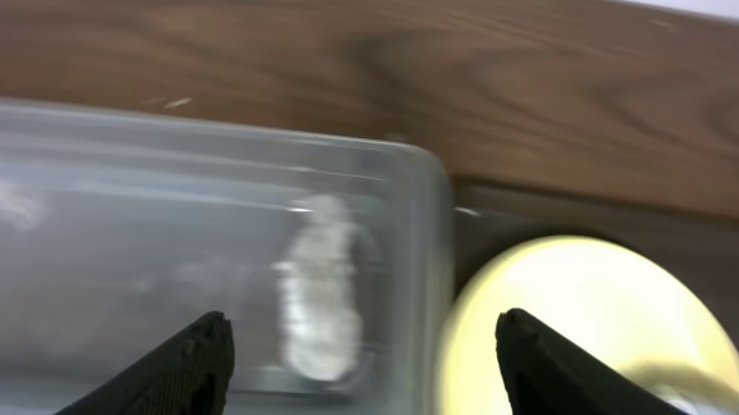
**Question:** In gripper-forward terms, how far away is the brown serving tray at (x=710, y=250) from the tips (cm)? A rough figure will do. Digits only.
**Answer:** 17

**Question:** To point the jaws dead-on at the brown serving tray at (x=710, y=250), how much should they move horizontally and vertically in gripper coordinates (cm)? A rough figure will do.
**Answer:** right by 25; down by 10

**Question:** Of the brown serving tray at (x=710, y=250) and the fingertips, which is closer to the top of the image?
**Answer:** the brown serving tray at (x=710, y=250)

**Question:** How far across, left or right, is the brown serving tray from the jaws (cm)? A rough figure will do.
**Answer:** right by 25

